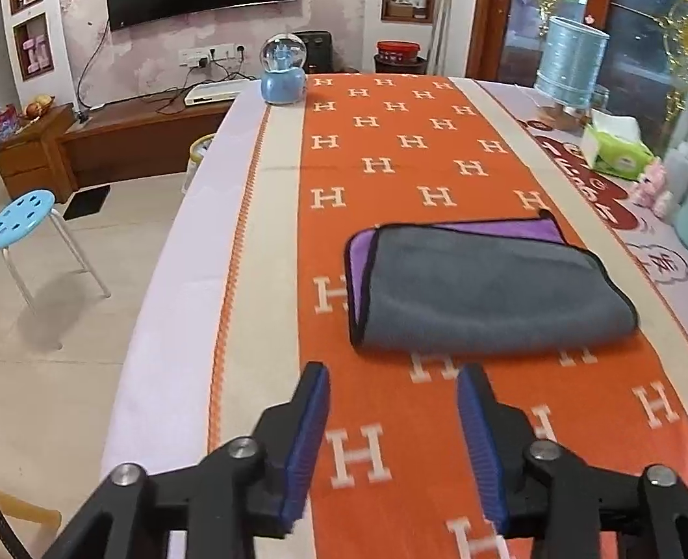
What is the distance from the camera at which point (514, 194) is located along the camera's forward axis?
0.550m

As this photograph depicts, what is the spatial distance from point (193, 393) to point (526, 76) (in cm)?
171.1

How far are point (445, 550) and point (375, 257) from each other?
295 millimetres

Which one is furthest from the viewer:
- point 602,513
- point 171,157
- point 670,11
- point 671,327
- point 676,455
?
point 171,157

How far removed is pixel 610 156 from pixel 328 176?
0.518 meters

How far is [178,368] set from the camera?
345mm

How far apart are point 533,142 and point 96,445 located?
4.698 feet

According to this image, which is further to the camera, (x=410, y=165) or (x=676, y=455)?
(x=410, y=165)

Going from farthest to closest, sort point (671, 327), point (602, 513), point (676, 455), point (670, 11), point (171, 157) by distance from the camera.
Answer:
point (171, 157) → point (670, 11) → point (671, 327) → point (676, 455) → point (602, 513)

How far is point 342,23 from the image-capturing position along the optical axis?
1.880 metres

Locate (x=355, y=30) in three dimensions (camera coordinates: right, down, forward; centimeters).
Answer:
(2.8, -137.5, 191.4)

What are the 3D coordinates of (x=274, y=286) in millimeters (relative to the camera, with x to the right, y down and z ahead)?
(-73, 8, 418)

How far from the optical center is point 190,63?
1938 millimetres

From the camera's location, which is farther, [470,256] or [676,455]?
[470,256]

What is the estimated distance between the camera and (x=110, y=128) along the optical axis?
1801mm

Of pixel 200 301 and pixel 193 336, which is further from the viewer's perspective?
pixel 200 301

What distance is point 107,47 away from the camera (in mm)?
1779

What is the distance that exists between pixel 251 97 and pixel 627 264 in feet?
2.691

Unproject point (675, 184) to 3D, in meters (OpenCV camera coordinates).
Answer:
(0.565, -0.165, 0.497)

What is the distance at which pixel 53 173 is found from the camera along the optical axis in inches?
71.56

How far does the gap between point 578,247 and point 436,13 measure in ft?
6.292

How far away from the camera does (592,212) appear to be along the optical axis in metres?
0.524

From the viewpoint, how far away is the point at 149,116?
179.7 cm
